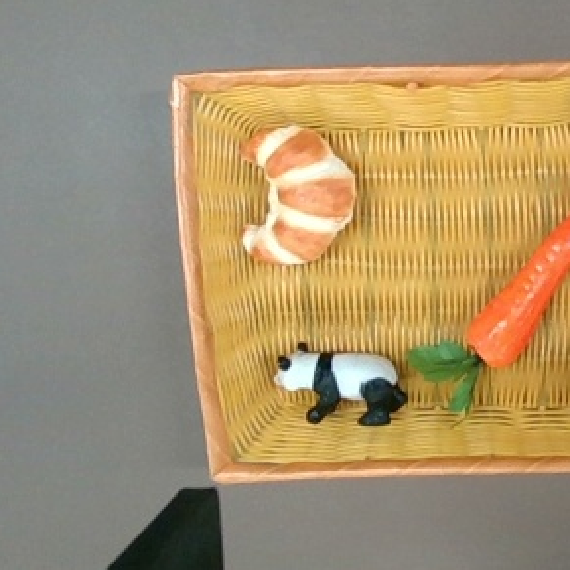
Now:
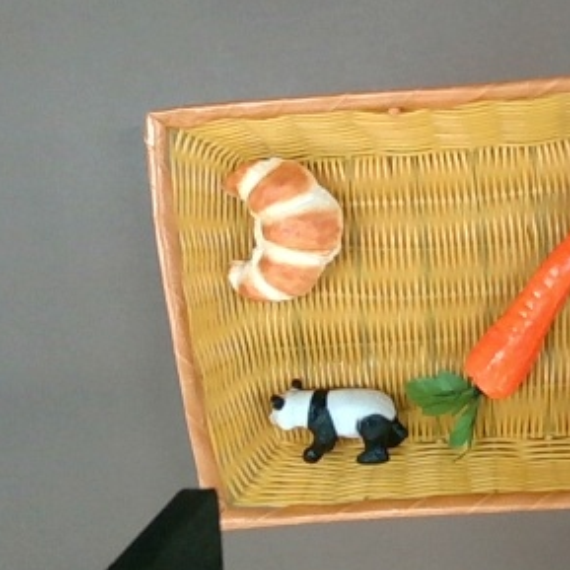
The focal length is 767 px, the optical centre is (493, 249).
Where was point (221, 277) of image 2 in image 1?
[235, 239]
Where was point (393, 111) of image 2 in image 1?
[411, 86]
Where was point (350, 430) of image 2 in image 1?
[353, 393]
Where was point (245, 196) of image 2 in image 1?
[263, 161]
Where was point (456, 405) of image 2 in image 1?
[456, 373]
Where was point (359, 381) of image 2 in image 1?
[363, 347]
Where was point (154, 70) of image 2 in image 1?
[178, 36]
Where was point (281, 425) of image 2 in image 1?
[285, 385]
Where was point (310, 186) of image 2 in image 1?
[327, 154]
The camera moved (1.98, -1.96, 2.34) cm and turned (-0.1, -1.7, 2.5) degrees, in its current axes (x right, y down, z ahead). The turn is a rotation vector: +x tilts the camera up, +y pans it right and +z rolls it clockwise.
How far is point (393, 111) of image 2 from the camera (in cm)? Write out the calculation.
Match in image 1: (411, 86)
Lens distortion: small
Corrected for the turn = (411, 86) rotated by (0.1, 1.7, -2.5) degrees = (427, 88)
Disparity in x = 427 - 393 = 34 px
Pixels from centre = 427 - 493 = -66 px
Depth = (focal length × move right - pixels from centre × move ahead) / disparity = (767 × 1.98 - (-66) × 2.34) / 34 = (1518.66 - (-154.44)) / 34 = 1673.1 / 34 = 49.2 cm
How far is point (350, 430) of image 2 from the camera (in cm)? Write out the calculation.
Match in image 1: (353, 393)
Lens distortion: small
Corrected for the turn = (353, 393) rotated by (0.1, 1.7, -2.5) degrees = (383, 396)
Disparity in y = 396 - 430 = -34 px
Pixels from centre = 396 - 249 = 147 px
Depth = (focal length × move down - pixels from centre × move ahead) / disparity = (767 × (-1.96) - 147 × 2.34) / (-34) = (-1503.32 - 343.98) / (-34) = -1847.3 / (-34) = 54.3 cm
